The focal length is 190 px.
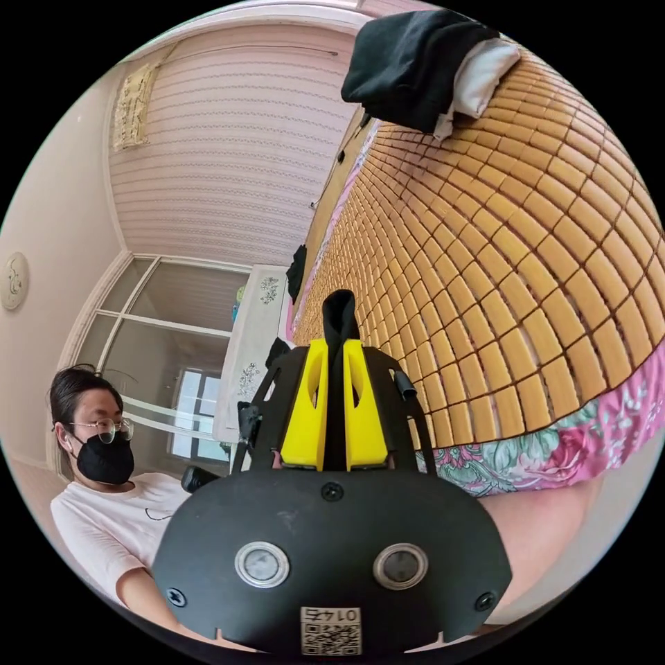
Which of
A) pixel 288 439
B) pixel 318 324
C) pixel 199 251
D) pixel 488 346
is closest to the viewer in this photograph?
pixel 288 439

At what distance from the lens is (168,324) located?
141.8cm

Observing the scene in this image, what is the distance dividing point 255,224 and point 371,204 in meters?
1.65

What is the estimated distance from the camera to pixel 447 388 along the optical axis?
0.537 ft

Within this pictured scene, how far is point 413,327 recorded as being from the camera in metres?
0.22

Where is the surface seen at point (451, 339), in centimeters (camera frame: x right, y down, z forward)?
(11.4, -0.1, 16.7)

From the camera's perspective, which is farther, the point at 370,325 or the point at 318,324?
the point at 318,324

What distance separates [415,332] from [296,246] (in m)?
1.93

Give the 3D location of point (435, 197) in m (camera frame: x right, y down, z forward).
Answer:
(0.133, -0.187, 0.193)

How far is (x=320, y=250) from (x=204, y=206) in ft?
4.72

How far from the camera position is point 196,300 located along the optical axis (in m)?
1.78

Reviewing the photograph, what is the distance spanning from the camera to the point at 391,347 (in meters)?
0.26

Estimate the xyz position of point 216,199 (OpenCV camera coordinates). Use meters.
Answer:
(-1.062, -1.282, 1.294)

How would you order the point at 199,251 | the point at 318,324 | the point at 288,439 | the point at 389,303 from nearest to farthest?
the point at 288,439, the point at 389,303, the point at 318,324, the point at 199,251

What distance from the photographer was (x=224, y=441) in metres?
1.15

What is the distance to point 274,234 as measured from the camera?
169.4 centimetres

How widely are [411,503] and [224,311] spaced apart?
2.23 meters

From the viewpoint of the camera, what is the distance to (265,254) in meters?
1.88

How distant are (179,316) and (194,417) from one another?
1063 mm

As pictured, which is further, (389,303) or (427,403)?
(389,303)

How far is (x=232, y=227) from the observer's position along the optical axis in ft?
5.13

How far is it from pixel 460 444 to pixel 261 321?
1710 mm
